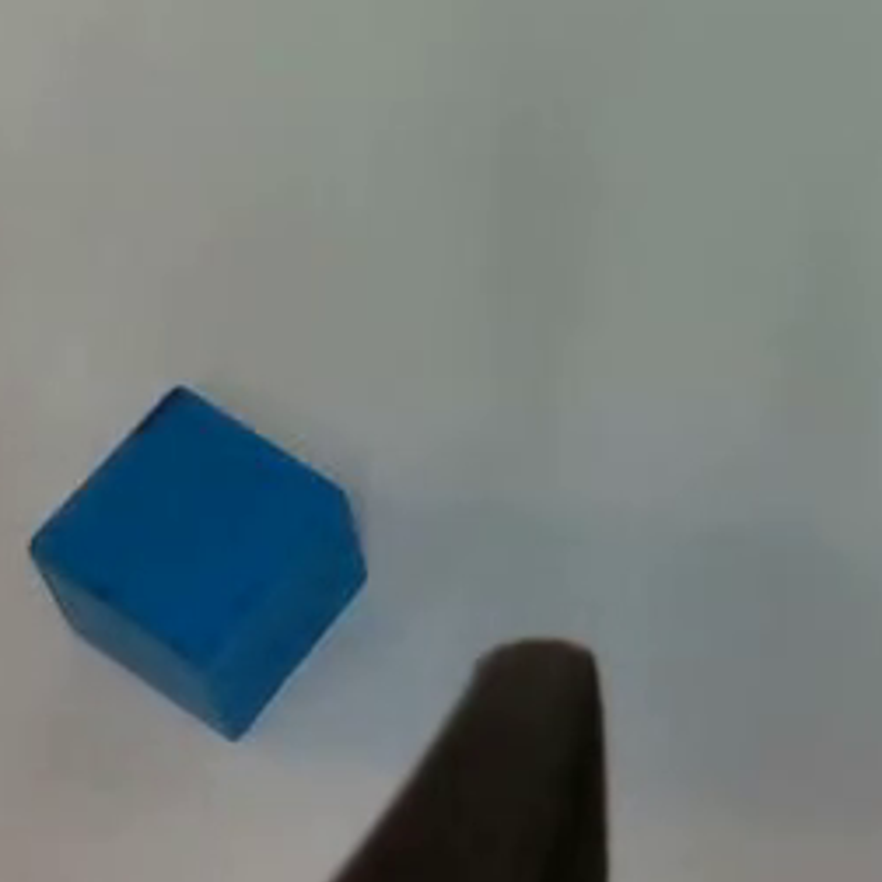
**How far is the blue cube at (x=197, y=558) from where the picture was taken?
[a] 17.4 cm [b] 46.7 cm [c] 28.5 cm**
b

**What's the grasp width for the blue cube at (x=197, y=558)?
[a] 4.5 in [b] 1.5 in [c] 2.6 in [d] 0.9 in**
c

